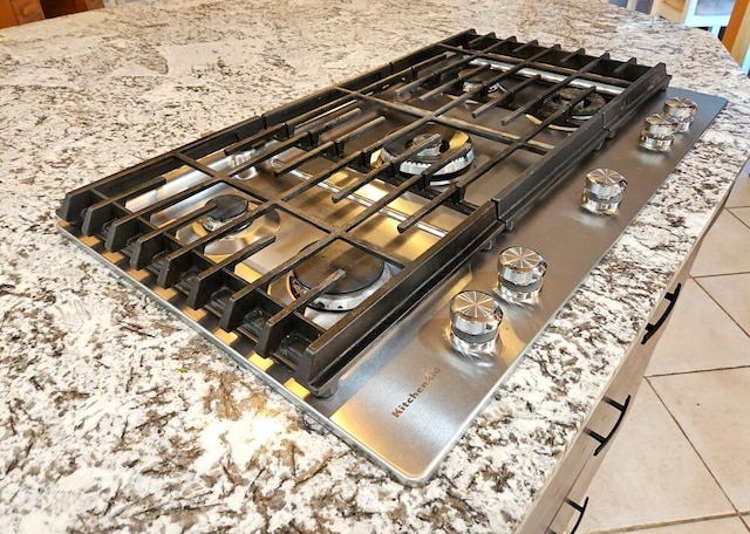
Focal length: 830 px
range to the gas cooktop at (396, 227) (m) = 1.000
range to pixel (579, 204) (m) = 1.039
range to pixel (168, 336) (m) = 0.881
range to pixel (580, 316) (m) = 0.898
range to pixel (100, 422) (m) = 0.803
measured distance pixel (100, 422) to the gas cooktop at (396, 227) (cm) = 40.3
